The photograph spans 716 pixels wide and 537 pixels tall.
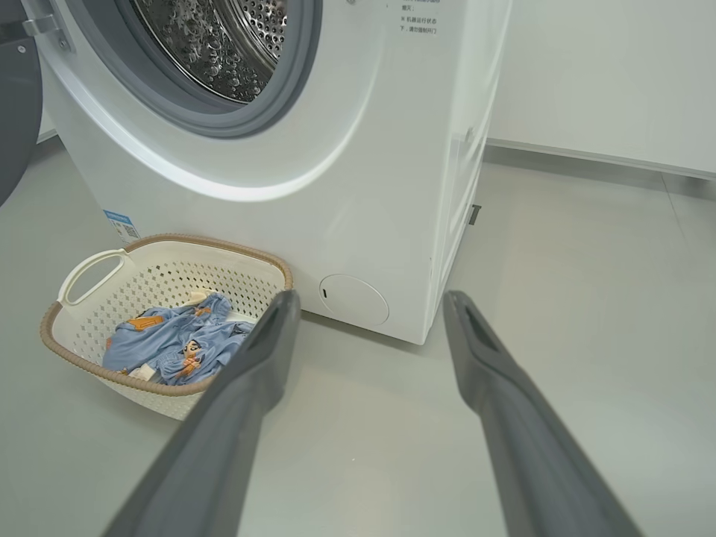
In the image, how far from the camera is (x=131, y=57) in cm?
47.4

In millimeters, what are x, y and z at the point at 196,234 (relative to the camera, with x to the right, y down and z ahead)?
(-258, -55, 592)

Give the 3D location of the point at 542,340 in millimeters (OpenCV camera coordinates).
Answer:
(306, 119, 608)

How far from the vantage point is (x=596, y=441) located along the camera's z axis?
1.565 ft

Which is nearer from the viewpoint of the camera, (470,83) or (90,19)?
(470,83)

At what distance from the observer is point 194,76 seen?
525mm

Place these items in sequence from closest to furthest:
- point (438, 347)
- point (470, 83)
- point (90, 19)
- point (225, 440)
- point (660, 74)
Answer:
1. point (225, 440)
2. point (470, 83)
3. point (90, 19)
4. point (438, 347)
5. point (660, 74)

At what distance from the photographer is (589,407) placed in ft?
1.687

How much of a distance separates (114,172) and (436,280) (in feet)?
1.681

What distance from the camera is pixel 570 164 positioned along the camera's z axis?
3.486 feet

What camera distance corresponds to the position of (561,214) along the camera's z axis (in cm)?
88.1

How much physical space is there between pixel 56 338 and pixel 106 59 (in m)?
0.354

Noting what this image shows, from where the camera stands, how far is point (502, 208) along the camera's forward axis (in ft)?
2.977

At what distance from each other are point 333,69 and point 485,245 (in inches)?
21.24

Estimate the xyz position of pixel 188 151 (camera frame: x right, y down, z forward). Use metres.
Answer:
(-0.231, -0.160, 0.512)

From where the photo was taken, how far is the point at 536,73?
0.877m

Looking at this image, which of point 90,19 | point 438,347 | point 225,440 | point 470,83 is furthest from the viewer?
point 438,347

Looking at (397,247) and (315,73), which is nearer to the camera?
(315,73)

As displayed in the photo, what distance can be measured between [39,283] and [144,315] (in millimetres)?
392

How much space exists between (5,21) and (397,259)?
529 mm

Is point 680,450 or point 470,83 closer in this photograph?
point 470,83

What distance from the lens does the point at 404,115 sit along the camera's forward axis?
35.2cm

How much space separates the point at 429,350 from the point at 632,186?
0.790m
